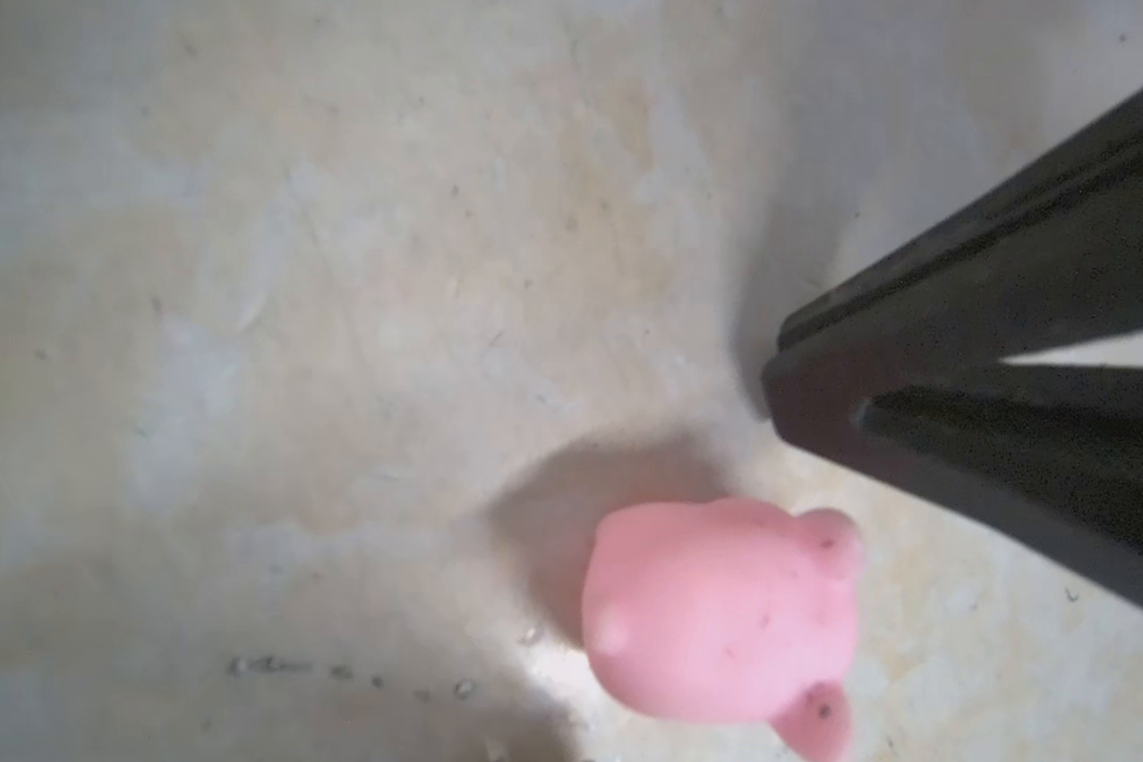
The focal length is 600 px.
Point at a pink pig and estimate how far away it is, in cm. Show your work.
Pixel: (719, 586)
Opposite edges: (582, 607), (856, 642)
Span in pixels = √((856 − 582)² + (642 − 607)²) = 276 px
Actual span ≈ 3.6 cm
Distance = focal length × actual span ÷ span in pixels = 600 × 3.6 ÷ 276 = 7.8 cm
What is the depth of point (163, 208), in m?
0.07
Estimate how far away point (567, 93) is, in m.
0.09
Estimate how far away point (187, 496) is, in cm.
7.6
